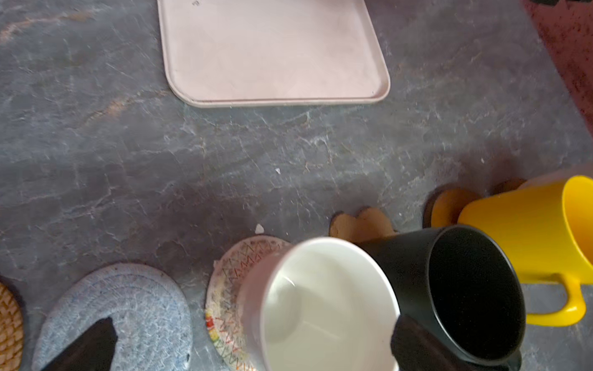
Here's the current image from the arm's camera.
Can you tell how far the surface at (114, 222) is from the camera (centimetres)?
Looks like 21.2 cm.

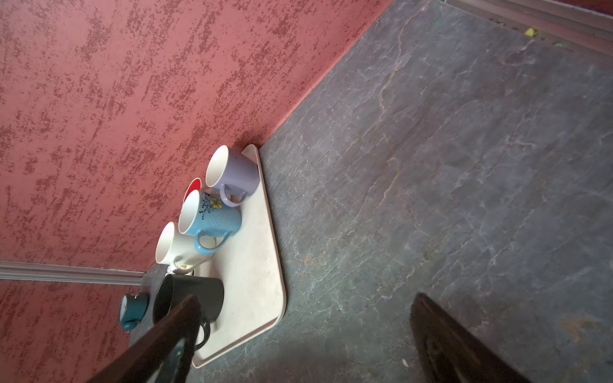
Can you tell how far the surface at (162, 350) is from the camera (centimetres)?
Looks like 7.1 cm.

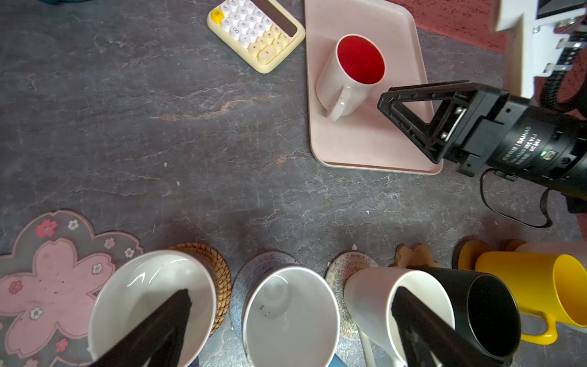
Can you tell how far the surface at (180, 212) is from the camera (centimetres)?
Looks like 26.5 cm.

